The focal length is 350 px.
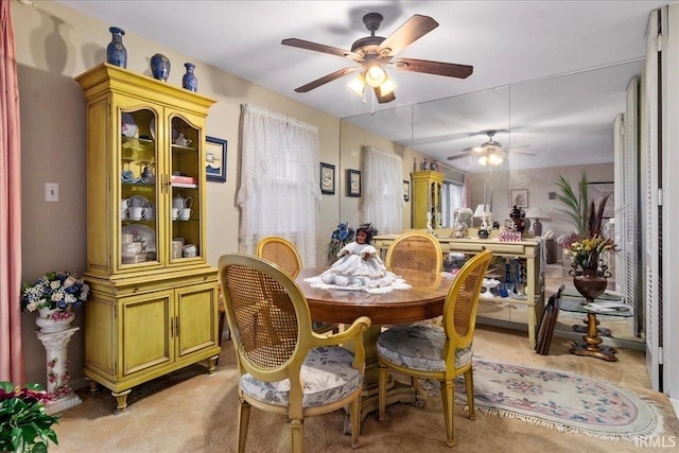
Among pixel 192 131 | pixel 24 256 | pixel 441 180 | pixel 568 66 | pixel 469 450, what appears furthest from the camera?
pixel 441 180

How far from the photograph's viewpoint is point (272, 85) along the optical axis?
355 centimetres

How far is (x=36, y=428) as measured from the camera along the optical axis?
90 centimetres

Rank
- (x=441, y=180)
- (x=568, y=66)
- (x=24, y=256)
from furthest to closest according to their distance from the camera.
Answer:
(x=441, y=180) → (x=568, y=66) → (x=24, y=256)

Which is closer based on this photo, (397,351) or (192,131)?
(397,351)

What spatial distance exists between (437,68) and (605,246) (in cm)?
204

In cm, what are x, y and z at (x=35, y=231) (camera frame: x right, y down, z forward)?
(-183, 3, 213)

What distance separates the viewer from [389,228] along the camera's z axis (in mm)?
4531

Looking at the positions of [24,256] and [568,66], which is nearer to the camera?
[24,256]

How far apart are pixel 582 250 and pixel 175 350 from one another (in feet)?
10.6

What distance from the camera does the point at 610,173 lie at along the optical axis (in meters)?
3.12

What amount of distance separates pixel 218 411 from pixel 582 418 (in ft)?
6.73

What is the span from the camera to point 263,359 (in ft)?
4.67

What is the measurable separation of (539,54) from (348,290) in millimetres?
2560

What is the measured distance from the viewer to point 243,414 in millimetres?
1538

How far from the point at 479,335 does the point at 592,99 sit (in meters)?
2.42

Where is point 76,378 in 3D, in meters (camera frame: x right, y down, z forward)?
(-1.71, 0.99, 2.30)

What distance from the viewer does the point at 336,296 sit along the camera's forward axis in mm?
1729

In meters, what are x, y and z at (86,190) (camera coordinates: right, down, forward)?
(-1.68, -0.24, 2.34)

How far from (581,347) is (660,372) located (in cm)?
76

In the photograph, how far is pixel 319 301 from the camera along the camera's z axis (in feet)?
5.36

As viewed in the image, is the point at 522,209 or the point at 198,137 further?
the point at 522,209

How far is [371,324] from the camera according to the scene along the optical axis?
5.31 feet
